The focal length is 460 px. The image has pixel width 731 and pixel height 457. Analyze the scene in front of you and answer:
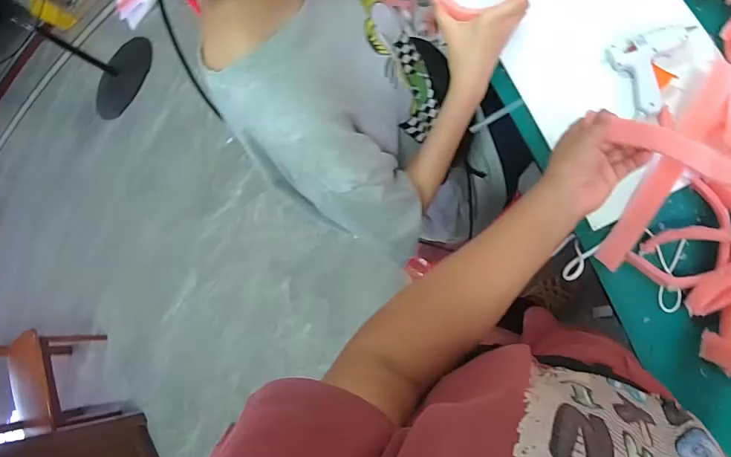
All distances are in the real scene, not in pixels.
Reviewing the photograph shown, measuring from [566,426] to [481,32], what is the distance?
401 millimetres

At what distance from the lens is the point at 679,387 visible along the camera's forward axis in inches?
17.24

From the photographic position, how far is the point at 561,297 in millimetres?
1135

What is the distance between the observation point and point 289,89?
14.22 inches

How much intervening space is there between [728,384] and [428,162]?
475mm

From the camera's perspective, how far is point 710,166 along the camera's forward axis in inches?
13.34

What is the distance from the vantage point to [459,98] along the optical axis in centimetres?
47.9

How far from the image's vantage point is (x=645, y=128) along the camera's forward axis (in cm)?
37.5

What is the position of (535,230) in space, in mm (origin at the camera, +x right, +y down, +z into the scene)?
(137, 2, 351)

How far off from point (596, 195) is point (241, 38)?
0.34m

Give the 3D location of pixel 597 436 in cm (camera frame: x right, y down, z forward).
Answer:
(11.6, 11.0, 19.7)

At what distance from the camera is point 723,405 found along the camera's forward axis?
40.5 centimetres

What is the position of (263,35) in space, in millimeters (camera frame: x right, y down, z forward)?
(-94, -163, 361)

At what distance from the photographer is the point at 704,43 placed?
47.1 cm

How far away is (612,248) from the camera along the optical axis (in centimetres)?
48.9
